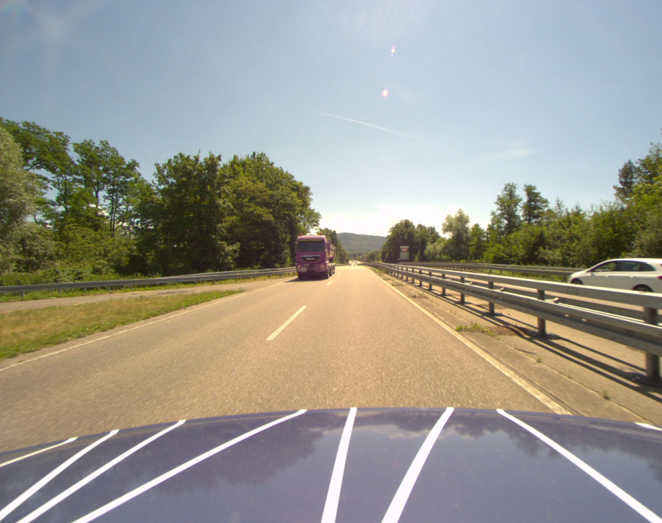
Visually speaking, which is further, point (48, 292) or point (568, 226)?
point (568, 226)

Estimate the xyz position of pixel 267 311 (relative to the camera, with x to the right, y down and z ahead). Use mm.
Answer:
(-2011, 1657, 9497)

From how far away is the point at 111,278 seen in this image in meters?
18.9

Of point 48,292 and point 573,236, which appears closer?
point 48,292

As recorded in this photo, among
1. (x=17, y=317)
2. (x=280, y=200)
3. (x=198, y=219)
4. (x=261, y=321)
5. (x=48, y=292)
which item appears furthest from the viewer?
(x=280, y=200)

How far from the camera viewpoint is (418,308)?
921 centimetres

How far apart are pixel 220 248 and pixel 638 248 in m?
31.2

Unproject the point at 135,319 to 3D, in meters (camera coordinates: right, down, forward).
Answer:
(-5.78, 1.73, 9.03)

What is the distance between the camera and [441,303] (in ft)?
33.0

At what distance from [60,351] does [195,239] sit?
65.1ft

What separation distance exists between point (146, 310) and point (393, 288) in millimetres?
10986

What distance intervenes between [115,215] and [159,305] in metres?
57.0

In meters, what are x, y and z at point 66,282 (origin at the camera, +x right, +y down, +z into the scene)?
(-15.77, 1.30, 18.53)

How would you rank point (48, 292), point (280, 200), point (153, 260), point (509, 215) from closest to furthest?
point (48, 292)
point (153, 260)
point (280, 200)
point (509, 215)

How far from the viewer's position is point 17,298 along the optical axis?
16494 mm

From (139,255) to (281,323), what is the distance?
1817 cm

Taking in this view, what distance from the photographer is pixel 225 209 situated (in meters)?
25.3

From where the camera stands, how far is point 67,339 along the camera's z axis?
6.78m

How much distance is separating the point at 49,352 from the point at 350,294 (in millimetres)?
9730

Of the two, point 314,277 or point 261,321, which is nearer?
point 261,321

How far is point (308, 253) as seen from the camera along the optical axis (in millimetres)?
22760

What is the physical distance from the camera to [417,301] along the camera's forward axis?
1043 centimetres

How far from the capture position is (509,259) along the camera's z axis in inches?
1209
